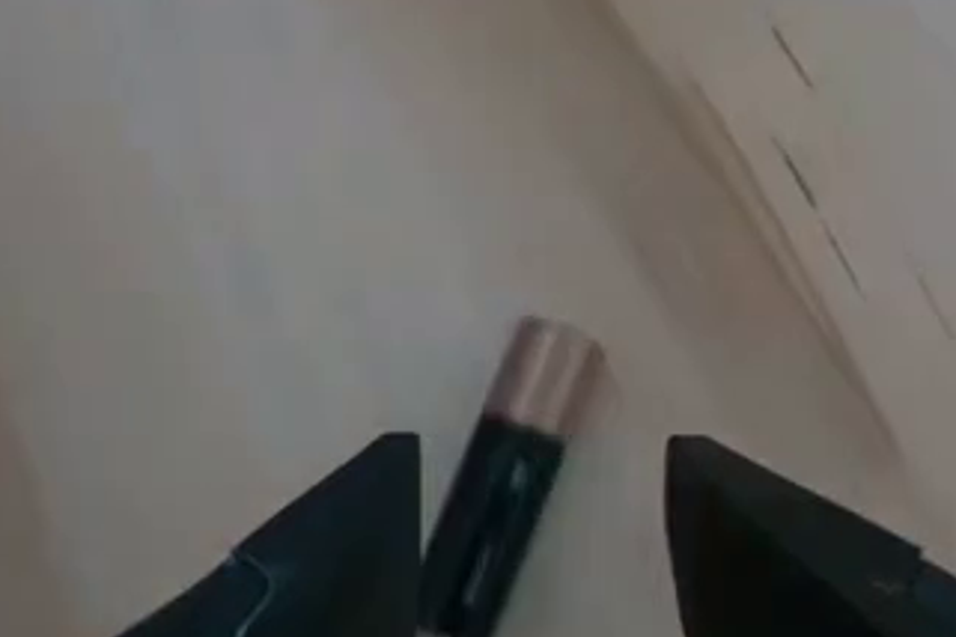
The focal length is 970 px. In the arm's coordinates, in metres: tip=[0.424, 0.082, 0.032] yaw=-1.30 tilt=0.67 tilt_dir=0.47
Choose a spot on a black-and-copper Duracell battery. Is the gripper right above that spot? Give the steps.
Black-and-copper Duracell battery: pixel (552, 361)
Going straight down, the gripper lands at: (555, 501)
Offset right in the picture ≈ 0.001 m
Offset up in the picture ≈ 0.021 m
Picture right, in the arm's axes = (cos(yaw), sin(yaw)) = (cos(-1.30), sin(-1.30)) = (0.267, -0.964)
Picture up, in the arm's axes = (-sin(yaw), cos(yaw)) = (0.964, 0.267)
Move = offset right * picture right + offset up * picture up = 0.001 * (0.267, -0.964) + 0.021 * (0.964, 0.267) = (0.021, 0.005) m
Goal = tip + move = (0.424, 0.082) + (0.021, 0.005) = (0.445, 0.087) m
Length of the move = sqrt(0.021^2 + 0.005^2) = 0.022 m
Lined up (within 0.02 m)? 0.022 >= 0.02, so no
